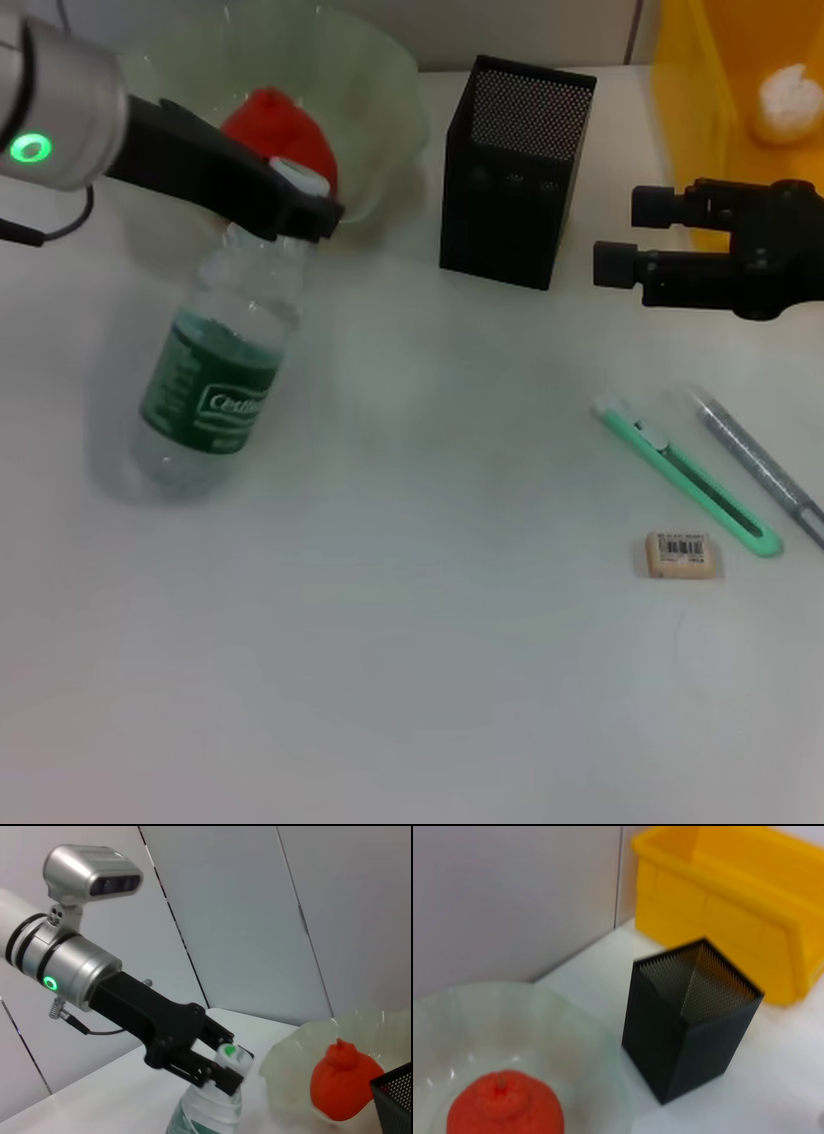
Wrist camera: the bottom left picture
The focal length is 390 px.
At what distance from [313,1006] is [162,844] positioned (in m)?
0.46

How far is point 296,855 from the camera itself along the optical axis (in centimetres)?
54.1

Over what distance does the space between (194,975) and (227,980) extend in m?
0.14

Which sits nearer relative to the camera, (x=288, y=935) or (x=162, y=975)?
(x=288, y=935)

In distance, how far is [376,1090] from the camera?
29.2cm

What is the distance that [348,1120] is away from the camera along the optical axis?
35.7 cm

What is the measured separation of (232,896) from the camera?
0.70m

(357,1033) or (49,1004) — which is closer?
(357,1033)

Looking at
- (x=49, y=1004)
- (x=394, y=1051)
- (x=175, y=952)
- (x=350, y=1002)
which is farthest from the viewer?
(x=175, y=952)

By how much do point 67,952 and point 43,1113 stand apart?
51.3 centimetres

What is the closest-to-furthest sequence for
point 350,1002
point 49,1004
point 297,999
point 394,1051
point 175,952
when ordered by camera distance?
1. point 394,1051
2. point 350,1002
3. point 297,999
4. point 49,1004
5. point 175,952

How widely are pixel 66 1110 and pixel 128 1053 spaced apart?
19.0 cm

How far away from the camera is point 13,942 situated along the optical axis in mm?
342

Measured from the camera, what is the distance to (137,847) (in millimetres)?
869

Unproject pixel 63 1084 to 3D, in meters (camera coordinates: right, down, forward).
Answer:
(-0.320, 0.229, 0.861)

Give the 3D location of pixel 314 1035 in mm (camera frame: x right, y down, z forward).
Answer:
(146, 76, 542)

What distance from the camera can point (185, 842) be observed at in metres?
0.75

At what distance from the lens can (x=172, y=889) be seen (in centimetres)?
87.8

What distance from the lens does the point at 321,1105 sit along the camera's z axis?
425mm

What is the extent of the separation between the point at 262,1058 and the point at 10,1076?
528 millimetres

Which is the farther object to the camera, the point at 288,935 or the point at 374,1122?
the point at 288,935

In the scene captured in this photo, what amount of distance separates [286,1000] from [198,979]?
31.6 cm

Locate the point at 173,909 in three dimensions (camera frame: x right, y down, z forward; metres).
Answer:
(-0.087, -0.168, 0.916)
